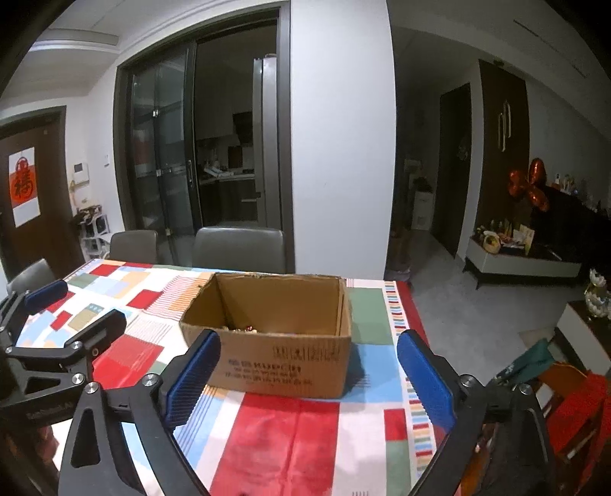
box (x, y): (275, 336)
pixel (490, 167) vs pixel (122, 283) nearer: pixel (122, 283)
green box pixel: Not in view
